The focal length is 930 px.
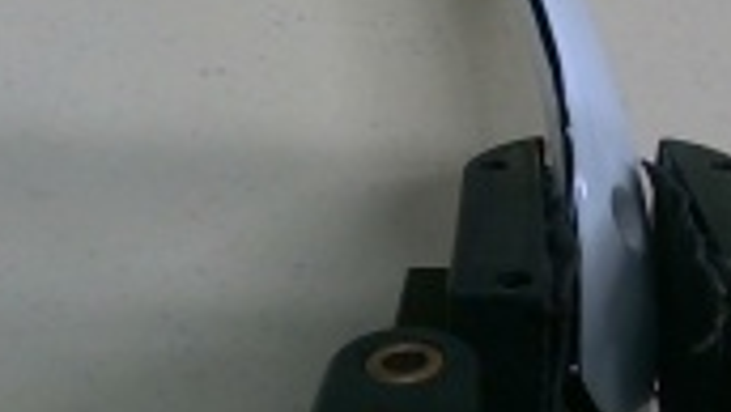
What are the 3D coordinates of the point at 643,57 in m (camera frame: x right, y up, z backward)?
(0.041, 0.022, -0.131)

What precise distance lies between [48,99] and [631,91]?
0.247ft

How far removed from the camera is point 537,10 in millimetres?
98

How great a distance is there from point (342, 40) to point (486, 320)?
60mm

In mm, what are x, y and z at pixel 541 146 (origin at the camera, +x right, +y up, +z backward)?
(19, 6, -99)

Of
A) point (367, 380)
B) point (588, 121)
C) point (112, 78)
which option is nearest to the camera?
point (367, 380)

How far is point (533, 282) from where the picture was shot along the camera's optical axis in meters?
0.074

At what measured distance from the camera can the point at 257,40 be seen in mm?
120

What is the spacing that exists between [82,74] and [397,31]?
3.9 centimetres

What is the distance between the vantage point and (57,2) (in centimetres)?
11.7

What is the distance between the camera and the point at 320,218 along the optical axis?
4.33 inches

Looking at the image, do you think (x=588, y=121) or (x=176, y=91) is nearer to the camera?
(x=588, y=121)

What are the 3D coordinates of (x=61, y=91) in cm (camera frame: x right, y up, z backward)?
(-3.4, 1.3, -11.2)

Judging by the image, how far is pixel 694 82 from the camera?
13.1 centimetres

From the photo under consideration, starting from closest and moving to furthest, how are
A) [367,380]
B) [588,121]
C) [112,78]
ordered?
[367,380] → [588,121] → [112,78]

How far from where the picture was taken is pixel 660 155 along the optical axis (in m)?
0.094

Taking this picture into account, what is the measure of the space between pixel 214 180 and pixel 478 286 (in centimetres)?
4.6

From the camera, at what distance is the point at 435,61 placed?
124 millimetres

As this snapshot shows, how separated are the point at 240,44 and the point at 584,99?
4.6 cm

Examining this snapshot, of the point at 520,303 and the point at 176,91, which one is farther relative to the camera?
the point at 176,91

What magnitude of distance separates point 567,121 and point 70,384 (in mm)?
56

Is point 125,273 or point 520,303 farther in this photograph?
point 125,273

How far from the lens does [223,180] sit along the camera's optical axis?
0.110m
